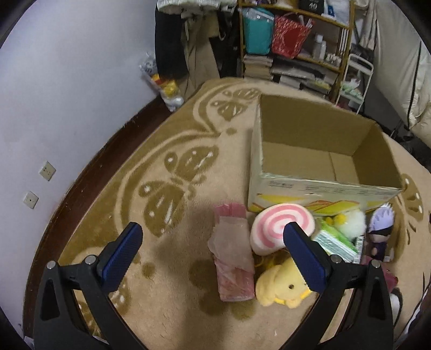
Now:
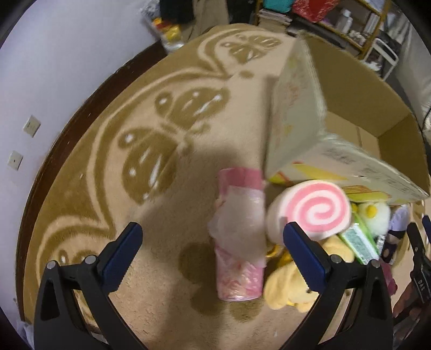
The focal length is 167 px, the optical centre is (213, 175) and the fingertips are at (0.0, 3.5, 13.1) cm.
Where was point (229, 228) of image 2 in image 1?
[223, 244]
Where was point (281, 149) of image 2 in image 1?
[252, 186]
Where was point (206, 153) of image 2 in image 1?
[205, 197]
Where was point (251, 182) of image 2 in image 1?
[236, 212]
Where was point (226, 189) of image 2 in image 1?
[218, 219]
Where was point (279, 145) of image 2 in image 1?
[251, 184]
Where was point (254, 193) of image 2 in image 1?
[239, 219]
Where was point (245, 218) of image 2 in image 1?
[234, 237]
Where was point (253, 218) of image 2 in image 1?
[240, 237]
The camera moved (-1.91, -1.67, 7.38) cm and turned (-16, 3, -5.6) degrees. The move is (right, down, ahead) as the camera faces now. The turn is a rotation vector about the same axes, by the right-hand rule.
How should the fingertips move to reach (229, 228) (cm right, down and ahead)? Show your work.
Match in image 1: (223, 244)
Lens distortion: too large to triangulate
Estimated depth: about 13.8 cm
Right of the camera = (x - centre x) * depth / focal length = (229 - 213) * 13.8 / 167 = 1.3 cm
Down from the camera = (y - centre y) * depth / focal length = (228 - 175) * 13.8 / 167 = 4.4 cm
From the fingertips = (right, down, depth) - fingertips = (1.3, 4.4, 13.8) - (0.0, 3.5, 13.1) = (1.3, 0.9, 0.7) cm
Between the fingers? maybe
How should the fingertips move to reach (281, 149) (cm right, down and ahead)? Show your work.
Match in image 1: (252, 186)
Lens distortion: too large to triangulate
Estimated depth: about 13.6 cm
Right of the camera: about 6.0 cm
Down from the camera: about -2.3 cm
From the fingertips = (right, down, depth) - fingertips = (6.0, -2.3, 13.6) - (0.0, 3.5, 13.1) = (6.0, -5.8, 0.5) cm
Between the fingers? no
